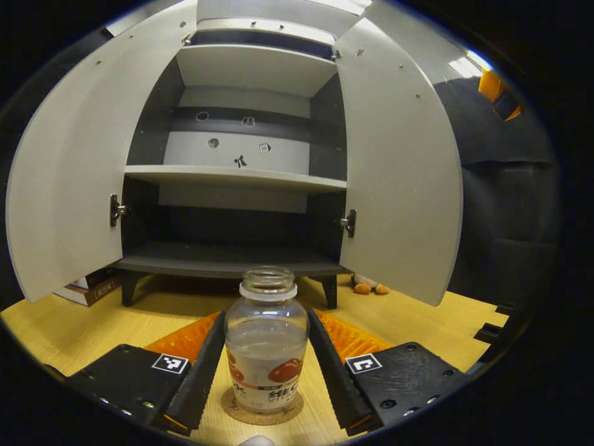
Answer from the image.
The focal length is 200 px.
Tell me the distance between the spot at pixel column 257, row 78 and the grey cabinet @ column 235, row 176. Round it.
Just about 47 cm.

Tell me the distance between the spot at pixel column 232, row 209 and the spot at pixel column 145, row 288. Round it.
Just about 37 cm.

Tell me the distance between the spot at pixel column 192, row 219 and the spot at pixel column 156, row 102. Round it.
Just about 40 cm.

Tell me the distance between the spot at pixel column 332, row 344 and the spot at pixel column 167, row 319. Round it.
Just about 38 cm.

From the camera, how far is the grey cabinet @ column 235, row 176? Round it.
Its depth is about 34 cm.

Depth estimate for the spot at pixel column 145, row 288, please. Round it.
Depth: 38 cm.

